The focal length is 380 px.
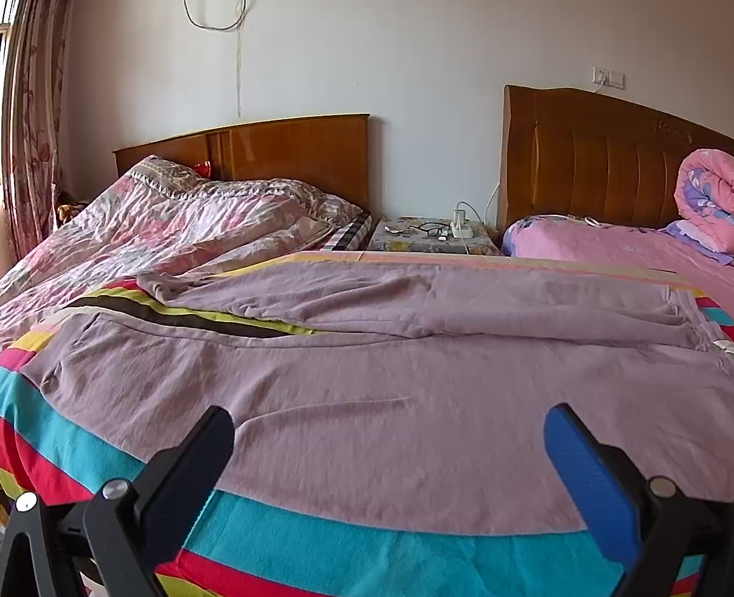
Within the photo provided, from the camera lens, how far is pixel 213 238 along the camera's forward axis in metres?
1.12

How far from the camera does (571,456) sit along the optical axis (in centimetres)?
8.9

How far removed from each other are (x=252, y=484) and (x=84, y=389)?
0.24m

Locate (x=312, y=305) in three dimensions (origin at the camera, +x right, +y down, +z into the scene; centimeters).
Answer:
(-6.9, 0.8, 48.0)

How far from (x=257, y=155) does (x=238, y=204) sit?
15.32 inches

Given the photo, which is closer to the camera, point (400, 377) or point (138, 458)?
point (138, 458)

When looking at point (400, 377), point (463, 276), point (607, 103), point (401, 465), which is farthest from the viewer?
point (607, 103)

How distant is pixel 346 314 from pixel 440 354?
13.1cm

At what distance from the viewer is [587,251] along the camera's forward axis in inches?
41.18

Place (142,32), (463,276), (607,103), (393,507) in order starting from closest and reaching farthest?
(393,507)
(463,276)
(607,103)
(142,32)

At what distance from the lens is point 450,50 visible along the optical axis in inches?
54.86

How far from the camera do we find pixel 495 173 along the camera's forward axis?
63.35 inches

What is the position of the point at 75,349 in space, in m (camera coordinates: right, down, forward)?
(-0.380, 0.063, 0.375)

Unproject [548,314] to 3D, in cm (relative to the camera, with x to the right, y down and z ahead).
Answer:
(21.9, 1.9, 41.8)

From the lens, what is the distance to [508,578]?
0.18 meters

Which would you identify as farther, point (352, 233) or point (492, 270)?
point (352, 233)

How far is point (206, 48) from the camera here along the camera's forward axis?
4.885ft

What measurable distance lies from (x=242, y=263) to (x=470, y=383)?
0.88 metres

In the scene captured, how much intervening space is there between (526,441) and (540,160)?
146.4cm

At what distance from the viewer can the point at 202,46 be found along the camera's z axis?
4.873 feet

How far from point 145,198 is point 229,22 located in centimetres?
97.6

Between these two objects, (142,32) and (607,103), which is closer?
(607,103)

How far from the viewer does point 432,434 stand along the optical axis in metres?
0.30
